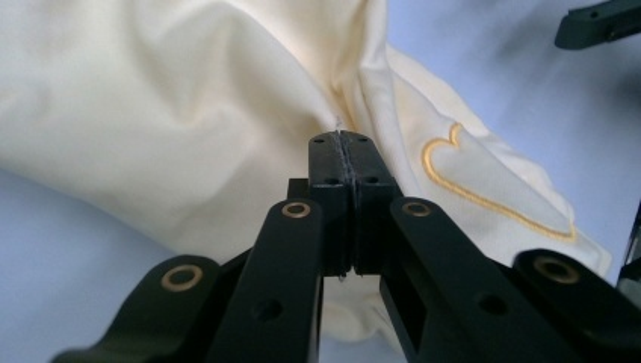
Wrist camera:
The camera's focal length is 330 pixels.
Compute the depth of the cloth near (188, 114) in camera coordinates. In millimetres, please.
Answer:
Approx. 146 millimetres
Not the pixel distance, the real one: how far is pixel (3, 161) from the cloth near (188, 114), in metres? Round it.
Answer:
Approx. 0.07 metres
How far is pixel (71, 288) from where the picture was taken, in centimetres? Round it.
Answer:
Approx. 12 centimetres
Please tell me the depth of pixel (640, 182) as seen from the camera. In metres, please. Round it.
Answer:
Approx. 0.27 metres
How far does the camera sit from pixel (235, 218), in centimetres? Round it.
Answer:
Approx. 15 centimetres
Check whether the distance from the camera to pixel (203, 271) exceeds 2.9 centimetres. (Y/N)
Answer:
Y
